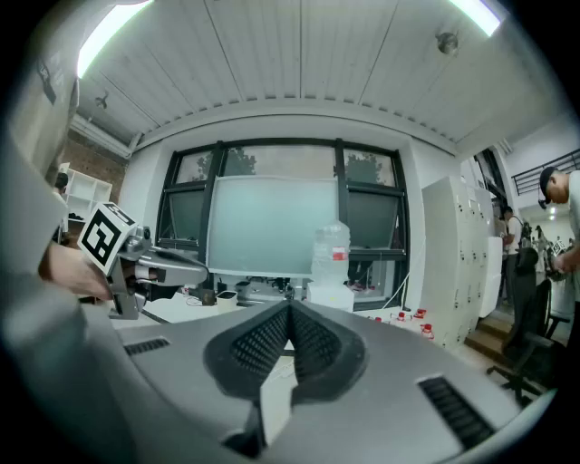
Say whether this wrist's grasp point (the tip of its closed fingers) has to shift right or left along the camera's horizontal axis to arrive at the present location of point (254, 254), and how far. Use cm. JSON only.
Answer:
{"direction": "left", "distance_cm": 40.4}

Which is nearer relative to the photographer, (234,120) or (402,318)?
(402,318)

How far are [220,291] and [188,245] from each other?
72.8 cm

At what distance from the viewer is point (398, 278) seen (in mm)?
1462

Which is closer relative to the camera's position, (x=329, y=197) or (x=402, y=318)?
(x=402, y=318)

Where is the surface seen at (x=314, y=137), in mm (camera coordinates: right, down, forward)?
(318, -1236, 1549)

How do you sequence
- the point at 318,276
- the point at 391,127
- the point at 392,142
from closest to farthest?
the point at 318,276, the point at 391,127, the point at 392,142

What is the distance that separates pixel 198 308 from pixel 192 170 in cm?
185.7

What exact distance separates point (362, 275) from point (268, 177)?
1.668 metres

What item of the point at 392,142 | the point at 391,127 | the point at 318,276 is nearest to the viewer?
the point at 318,276

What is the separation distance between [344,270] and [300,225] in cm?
77.1

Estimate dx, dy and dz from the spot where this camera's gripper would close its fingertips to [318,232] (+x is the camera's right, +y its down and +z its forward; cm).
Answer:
(21.1, -5.0, 83.8)

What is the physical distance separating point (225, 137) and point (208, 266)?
5.696 ft

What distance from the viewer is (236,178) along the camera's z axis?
1.575 metres

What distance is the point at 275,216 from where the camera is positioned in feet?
5.074

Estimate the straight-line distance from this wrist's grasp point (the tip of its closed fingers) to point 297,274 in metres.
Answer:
1.470

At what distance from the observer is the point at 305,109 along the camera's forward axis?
119.1 centimetres

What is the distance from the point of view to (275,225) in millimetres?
1542

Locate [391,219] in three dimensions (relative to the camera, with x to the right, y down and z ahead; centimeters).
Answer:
(131.6, -15.8, 150.6)

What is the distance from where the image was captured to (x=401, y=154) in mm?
1387

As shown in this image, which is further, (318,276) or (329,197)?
(329,197)

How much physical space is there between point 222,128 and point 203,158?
0.560m

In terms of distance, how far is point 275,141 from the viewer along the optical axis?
1.583 meters

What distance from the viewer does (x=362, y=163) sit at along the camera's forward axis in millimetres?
1574

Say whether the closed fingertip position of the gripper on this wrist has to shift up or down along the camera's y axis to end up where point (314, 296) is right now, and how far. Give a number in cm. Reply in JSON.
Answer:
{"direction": "down", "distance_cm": 36.7}

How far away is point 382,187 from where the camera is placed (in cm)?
144.8

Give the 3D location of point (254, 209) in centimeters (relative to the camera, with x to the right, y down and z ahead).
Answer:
(-41.7, -26.2, 155.9)
